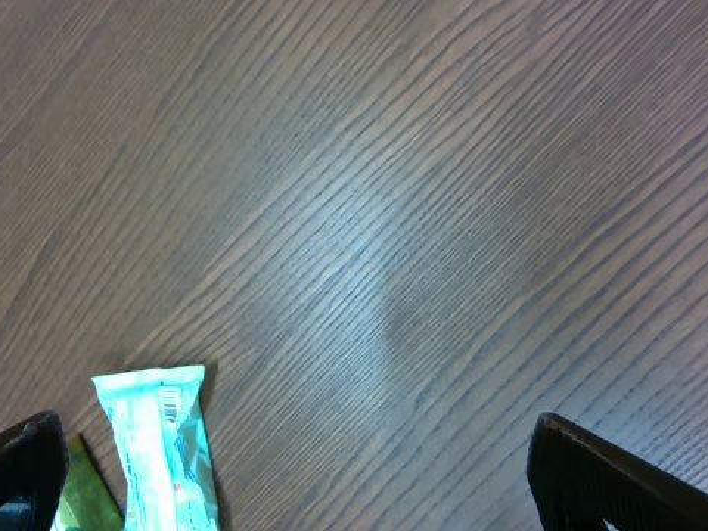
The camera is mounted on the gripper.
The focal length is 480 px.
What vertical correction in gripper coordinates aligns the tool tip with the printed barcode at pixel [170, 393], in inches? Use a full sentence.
The gripper's vertical error to the printed barcode at pixel [170, 393], expressed in its own frame, is 5.8 inches down.
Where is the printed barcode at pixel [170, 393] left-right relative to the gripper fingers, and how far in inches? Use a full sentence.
To be in line with the printed barcode at pixel [170, 393], the fingertips should slide 3.4 inches left.
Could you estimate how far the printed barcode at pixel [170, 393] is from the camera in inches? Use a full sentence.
The depth of the printed barcode at pixel [170, 393] is 13.0 inches.
